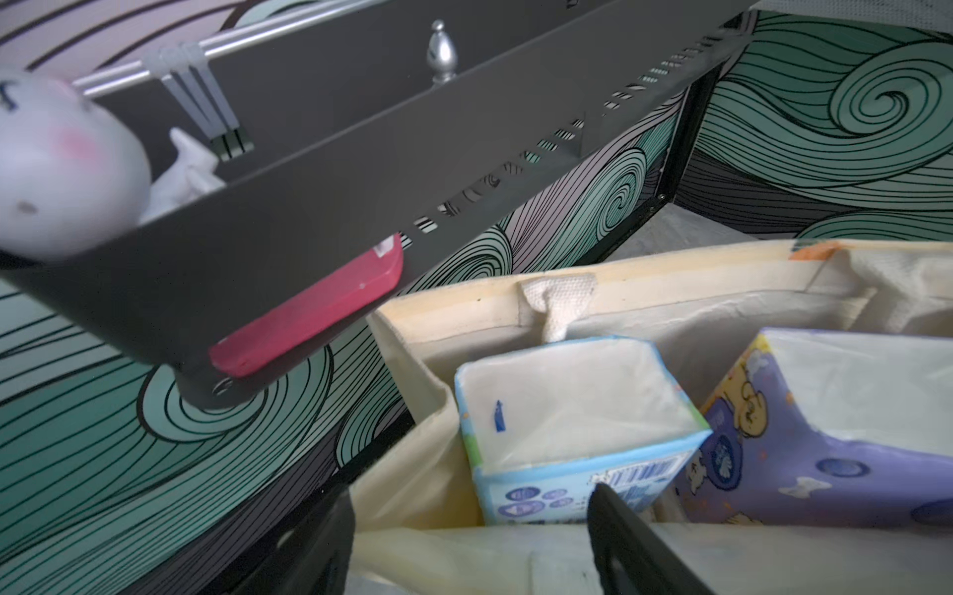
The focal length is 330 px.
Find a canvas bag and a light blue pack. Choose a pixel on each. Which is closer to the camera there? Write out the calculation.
Canvas bag: pixel (693, 300), depth ≈ 18.7 cm
Light blue pack: pixel (603, 366), depth ≈ 16.0 cm
Depths: 16.0 < 18.7
Closer: light blue pack
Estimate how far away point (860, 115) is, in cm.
44.7
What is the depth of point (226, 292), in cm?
9.0
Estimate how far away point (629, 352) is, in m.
0.163
